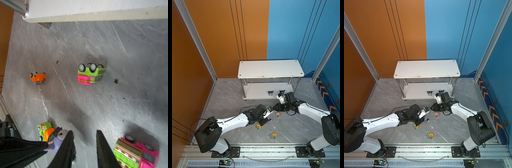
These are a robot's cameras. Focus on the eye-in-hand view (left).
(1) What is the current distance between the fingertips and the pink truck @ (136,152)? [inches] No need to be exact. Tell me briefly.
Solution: Measured from the fingertips, the pink truck @ (136,152) is 3 in away.
